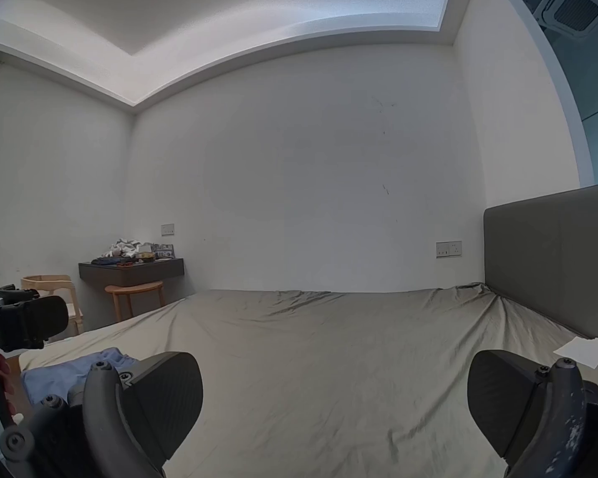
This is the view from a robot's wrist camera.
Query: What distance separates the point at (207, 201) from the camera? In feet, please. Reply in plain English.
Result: The camera is 5.8ft from the point at (207, 201).
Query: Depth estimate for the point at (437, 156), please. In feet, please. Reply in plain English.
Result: Looks like 4.2ft.
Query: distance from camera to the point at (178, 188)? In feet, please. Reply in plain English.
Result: Somewhere near 6.1ft.
